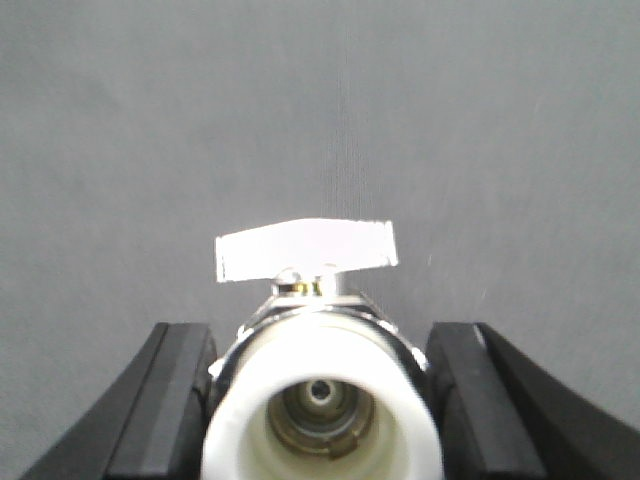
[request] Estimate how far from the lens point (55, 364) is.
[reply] Looks like 34.3 cm.
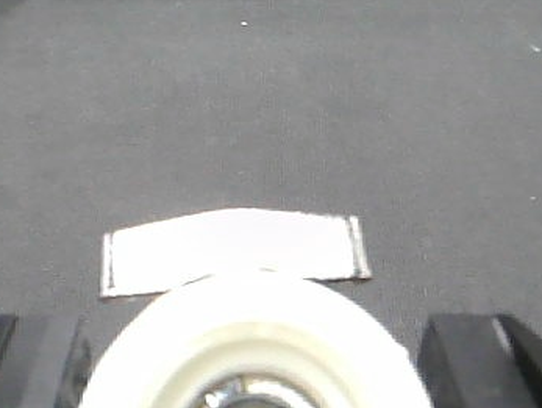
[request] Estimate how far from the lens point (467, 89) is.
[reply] Looks like 72.1 cm.
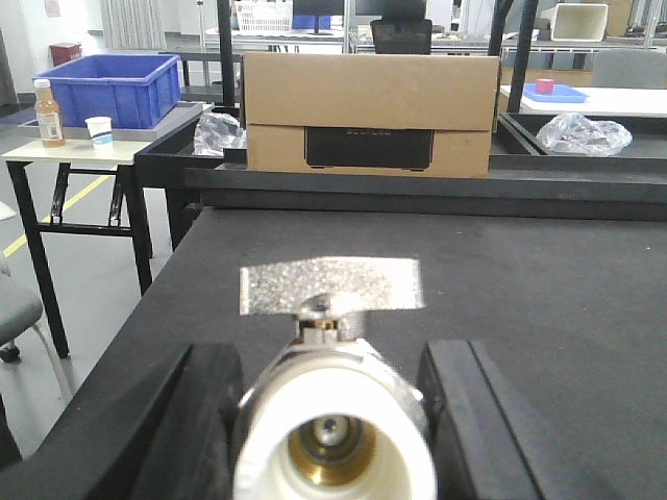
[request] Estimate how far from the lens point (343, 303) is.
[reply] Looks like 11.7 cm.
